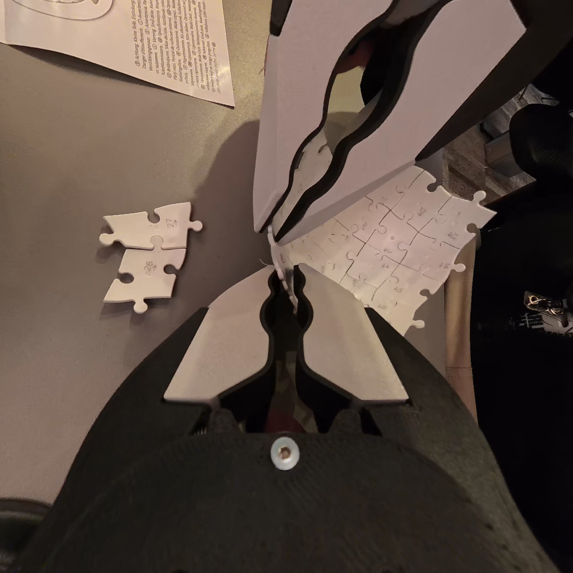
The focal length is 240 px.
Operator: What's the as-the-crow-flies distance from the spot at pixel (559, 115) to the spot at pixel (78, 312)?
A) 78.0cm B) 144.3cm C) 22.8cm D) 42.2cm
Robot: D
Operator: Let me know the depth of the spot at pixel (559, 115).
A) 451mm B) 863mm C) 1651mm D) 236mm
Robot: D
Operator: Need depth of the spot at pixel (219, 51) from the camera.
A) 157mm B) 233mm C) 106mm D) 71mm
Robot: A
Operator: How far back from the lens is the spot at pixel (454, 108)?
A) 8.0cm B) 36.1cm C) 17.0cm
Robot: A
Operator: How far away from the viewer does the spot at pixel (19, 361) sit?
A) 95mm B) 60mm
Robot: A
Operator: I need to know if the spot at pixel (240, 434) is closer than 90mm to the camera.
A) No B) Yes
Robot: B
